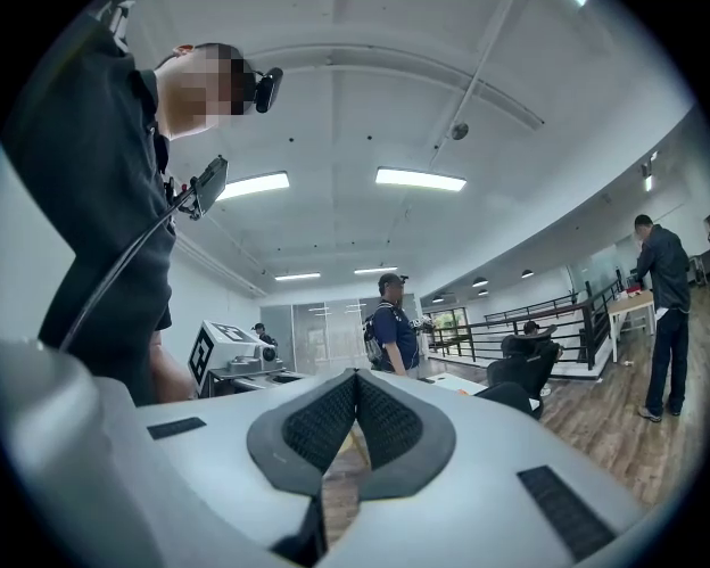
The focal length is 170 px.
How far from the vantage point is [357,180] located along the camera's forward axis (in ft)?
8.812

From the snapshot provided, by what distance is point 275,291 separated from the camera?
531.9cm

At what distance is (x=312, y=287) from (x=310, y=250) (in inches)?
49.66

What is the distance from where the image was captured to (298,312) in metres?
5.194

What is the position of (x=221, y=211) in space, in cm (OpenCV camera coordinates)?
(-267.5, -146.0, 277.9)

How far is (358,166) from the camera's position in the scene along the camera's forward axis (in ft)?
7.949

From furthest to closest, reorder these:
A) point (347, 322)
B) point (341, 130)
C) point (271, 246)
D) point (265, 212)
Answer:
point (347, 322) → point (271, 246) → point (265, 212) → point (341, 130)

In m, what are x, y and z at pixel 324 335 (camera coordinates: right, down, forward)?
(-0.915, 1.556, 5.039)

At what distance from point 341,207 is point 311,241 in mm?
1428

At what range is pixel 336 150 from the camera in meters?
2.102

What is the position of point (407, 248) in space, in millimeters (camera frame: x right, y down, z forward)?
(1662, -1111, 5196)

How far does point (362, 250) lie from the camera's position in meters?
5.026

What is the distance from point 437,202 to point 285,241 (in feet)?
12.222

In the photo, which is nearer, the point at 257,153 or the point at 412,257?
the point at 257,153

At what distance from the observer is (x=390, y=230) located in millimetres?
4208

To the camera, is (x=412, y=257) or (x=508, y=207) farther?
(x=412, y=257)

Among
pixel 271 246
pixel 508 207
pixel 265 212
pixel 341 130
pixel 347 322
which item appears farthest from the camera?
pixel 347 322

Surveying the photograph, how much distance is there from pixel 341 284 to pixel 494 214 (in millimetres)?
4406

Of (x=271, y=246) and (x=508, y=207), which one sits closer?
(x=508, y=207)

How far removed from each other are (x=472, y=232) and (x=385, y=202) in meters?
1.962

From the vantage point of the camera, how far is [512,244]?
2.220 metres

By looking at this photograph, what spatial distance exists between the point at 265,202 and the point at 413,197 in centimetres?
288.5

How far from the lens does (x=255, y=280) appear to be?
4.960 m
